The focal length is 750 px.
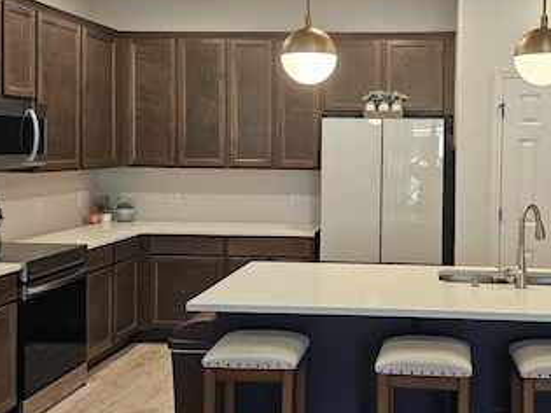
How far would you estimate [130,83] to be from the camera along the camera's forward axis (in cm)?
606

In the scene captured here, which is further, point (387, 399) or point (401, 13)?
point (401, 13)

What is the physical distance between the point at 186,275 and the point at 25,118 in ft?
5.70

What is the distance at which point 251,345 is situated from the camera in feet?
9.60

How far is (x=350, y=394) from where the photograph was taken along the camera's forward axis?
10.6 feet

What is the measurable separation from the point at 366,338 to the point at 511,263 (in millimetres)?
2006

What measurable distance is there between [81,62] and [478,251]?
9.96 feet

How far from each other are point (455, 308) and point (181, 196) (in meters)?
3.96

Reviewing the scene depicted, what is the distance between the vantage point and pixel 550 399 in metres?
3.06

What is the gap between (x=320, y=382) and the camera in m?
3.26

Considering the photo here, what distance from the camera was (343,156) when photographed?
5.31m

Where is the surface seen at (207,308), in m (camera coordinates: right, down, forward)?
(-0.25, 0.38, 2.87)

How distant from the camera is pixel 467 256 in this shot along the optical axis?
494cm

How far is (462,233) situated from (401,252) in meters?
0.49

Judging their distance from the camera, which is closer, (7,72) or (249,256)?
(7,72)

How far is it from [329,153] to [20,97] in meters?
2.02

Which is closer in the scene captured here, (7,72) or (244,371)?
(244,371)

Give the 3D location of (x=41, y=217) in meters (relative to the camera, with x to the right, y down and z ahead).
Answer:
(-1.63, 0.07, 5.56)

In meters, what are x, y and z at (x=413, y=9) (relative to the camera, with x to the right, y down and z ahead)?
(1.10, -1.57, 5.84)

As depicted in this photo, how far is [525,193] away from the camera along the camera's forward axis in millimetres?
4812

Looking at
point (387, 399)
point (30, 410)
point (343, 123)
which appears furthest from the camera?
point (343, 123)

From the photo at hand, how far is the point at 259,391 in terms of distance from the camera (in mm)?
3318

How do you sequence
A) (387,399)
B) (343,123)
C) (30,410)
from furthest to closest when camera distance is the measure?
(343,123), (30,410), (387,399)
